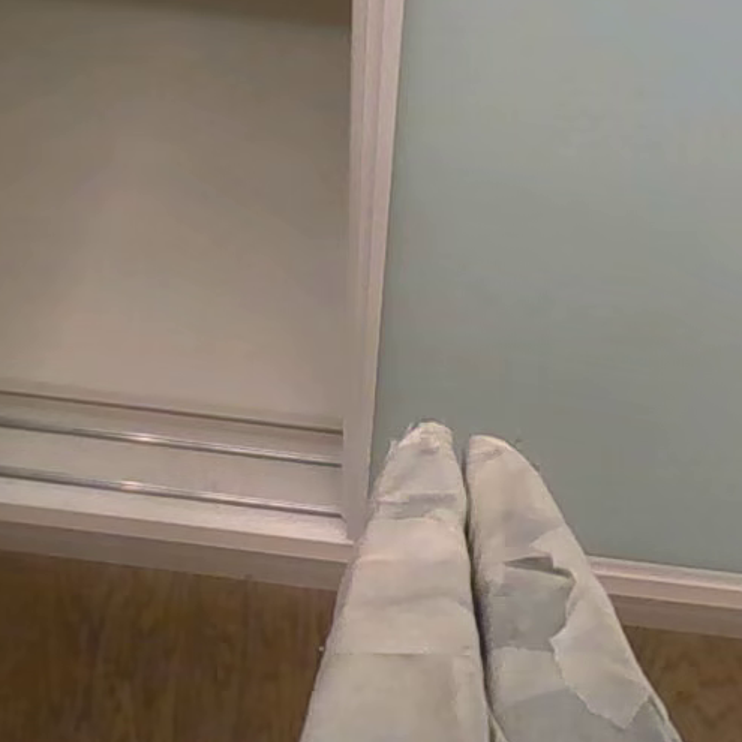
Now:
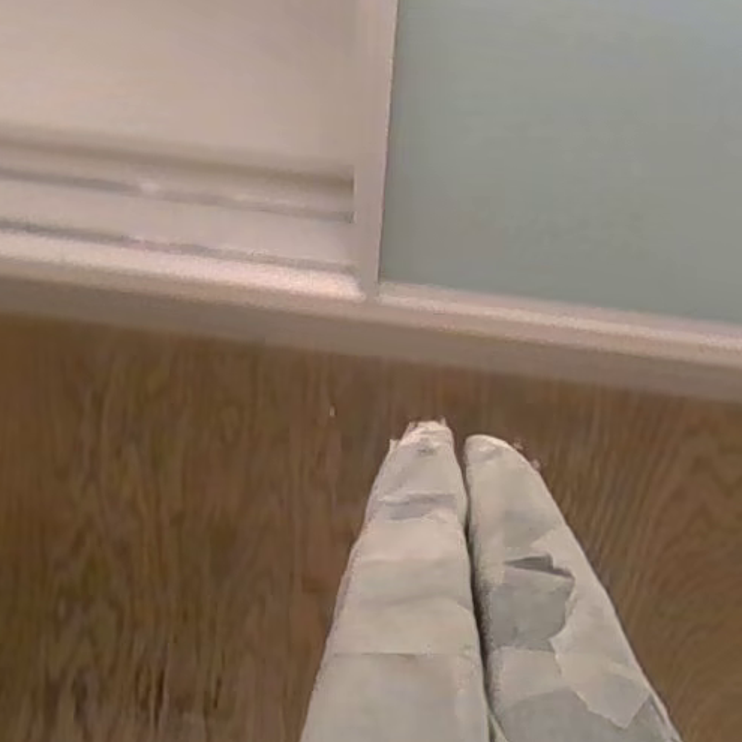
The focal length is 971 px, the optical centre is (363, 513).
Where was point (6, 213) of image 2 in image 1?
[14, 463]
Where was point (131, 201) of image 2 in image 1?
[132, 452]
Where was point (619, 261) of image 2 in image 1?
[592, 518]
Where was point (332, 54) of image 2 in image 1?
[322, 316]
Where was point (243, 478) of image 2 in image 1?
[233, 716]
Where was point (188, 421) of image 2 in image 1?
[180, 659]
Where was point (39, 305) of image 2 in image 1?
[40, 544]
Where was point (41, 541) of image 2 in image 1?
out of view
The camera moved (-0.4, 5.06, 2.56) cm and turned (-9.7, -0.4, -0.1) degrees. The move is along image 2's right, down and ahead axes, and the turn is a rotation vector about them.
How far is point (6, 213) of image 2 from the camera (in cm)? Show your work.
Same point in image 1: (14, 463)
Lens distortion: small
Corrected for the turn = (14, 463) rotated by (9.7, 0.4, 0.1) degrees = (14, 295)
Parallax in y = 295 - 213 = 82 px
Pixels from centre = 295 - 513 = -218 px
Depth = (focal length * move down - pixels from centre * move ahead) / parallax = (971 * 5.06 - (-218) * 2.56) / 82 = (4913.26 - (-558.08)) / 82 = 5471.34 / 82 = 66.7 cm
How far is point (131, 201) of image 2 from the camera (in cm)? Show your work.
Same point in image 1: (132, 452)
Lens distortion: small
Corrected for the turn = (132, 452) rotated by (9.7, 0.4, 0.1) degrees = (134, 283)
Parallax in y = 283 - 201 = 82 px
Pixels from centre = 283 - 513 = -230 px
Depth = (focal length * move down - pixels from centre * move ahead) / parallax = (971 * 5.06 - (-230) * 2.56) / 82 = (4913.26 - (-588.8)) / 82 = 5502.06 / 82 = 67.1 cm
